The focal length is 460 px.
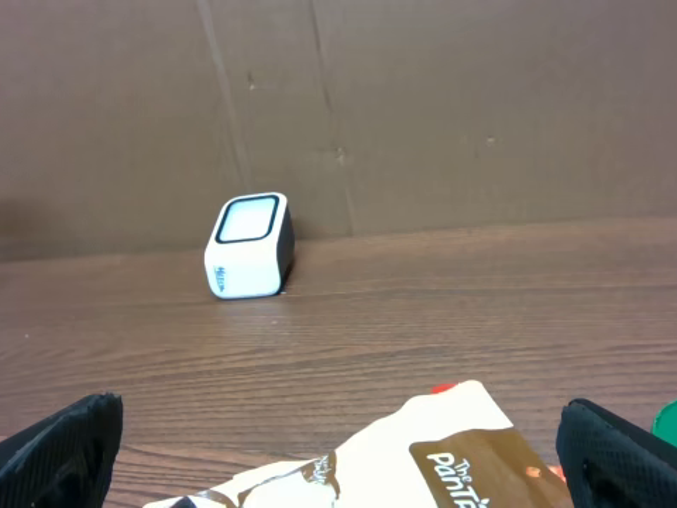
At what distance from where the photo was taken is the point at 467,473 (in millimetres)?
228

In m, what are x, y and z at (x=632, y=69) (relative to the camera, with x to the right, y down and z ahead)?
(0.320, -0.200, 0.490)

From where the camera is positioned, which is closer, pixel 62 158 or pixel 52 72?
pixel 52 72

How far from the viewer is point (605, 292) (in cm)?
42.3

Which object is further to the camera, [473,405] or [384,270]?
[384,270]

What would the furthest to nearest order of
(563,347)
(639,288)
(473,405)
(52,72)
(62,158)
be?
(62,158) > (52,72) > (639,288) > (563,347) > (473,405)

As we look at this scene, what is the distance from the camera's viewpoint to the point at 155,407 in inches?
15.44

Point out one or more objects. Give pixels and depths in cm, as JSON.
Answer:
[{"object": "scanner", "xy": [248, 246], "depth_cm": 52.2}]

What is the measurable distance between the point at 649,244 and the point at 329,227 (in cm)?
39.0

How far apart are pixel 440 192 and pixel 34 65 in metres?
0.609

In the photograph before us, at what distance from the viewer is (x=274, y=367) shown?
41.3 centimetres

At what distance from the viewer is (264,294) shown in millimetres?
532

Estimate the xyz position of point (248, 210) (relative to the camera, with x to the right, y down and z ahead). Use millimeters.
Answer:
(-111, -54, 573)

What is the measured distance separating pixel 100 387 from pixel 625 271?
0.521 meters

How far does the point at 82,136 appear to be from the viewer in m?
0.692

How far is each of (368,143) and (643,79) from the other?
1.032ft

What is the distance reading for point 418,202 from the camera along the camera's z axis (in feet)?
2.009

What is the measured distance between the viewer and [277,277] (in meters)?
0.523
